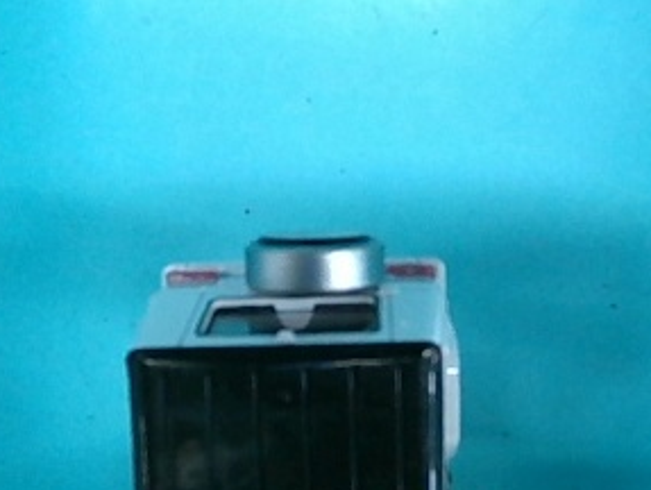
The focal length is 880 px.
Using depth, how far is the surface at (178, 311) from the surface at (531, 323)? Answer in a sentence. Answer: The distance is about 10 cm.
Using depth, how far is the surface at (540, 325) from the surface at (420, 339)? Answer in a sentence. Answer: The distance is about 9 cm.
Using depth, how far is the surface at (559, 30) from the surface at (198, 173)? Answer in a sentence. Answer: The distance is about 9 cm.
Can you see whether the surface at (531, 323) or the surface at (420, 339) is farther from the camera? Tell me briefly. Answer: the surface at (531, 323)
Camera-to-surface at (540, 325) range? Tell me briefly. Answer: Close to 21 cm.
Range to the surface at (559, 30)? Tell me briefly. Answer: Roughly 20 cm.
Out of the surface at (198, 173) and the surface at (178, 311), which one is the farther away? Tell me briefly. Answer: the surface at (198, 173)
